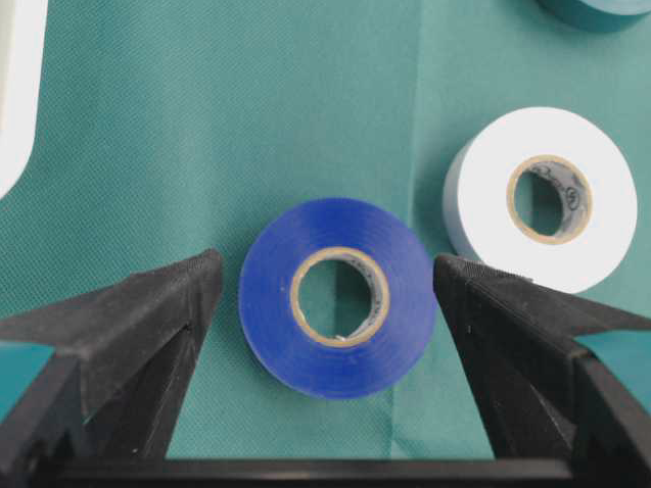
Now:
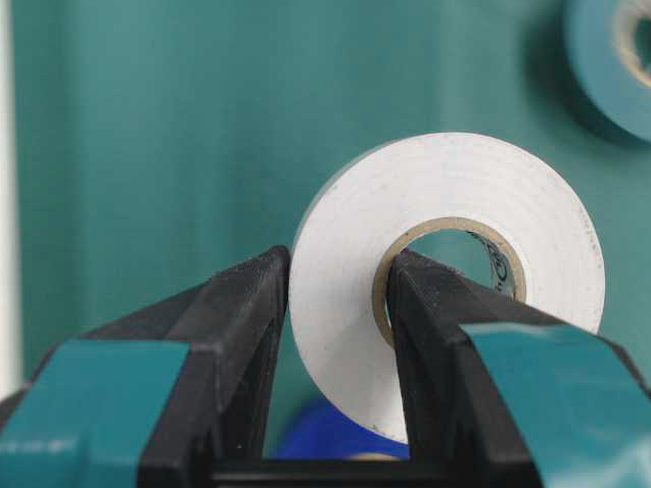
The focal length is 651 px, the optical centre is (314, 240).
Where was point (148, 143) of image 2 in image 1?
out of view
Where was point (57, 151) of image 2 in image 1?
out of view
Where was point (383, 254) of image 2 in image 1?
moved
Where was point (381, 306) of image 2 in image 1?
moved
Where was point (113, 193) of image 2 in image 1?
[136, 17]
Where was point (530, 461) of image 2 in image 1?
on the gripper
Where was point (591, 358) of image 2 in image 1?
on the gripper
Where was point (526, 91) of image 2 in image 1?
out of view
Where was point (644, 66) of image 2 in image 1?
out of view
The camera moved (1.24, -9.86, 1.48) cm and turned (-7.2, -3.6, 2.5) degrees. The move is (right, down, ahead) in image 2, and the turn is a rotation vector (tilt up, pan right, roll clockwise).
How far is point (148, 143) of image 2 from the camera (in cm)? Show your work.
Same point in image 1: out of view, so can't triangulate
Depth ~ 23.1 cm
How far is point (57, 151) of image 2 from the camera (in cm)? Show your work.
Same point in image 1: out of view, so can't triangulate
Depth ~ 22.7 cm
